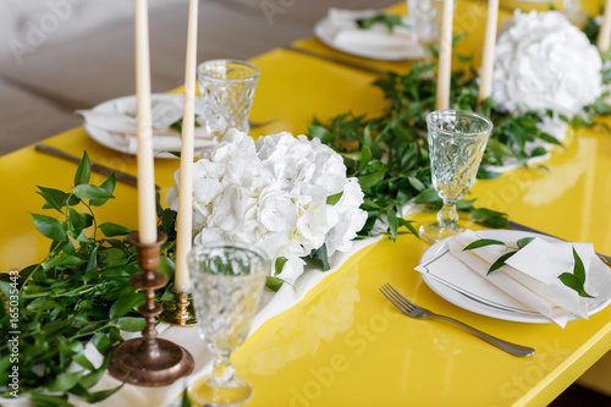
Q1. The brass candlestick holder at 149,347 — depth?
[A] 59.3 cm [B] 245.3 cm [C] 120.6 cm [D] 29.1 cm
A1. C

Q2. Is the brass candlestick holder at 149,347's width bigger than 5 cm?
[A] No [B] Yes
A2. B

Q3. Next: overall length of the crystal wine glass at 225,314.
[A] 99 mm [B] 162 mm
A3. B

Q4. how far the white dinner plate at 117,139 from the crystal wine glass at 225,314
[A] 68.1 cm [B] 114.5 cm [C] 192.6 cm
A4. A

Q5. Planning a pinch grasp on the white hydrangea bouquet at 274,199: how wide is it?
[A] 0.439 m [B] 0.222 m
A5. B

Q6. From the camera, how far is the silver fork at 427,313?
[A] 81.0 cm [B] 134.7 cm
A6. B

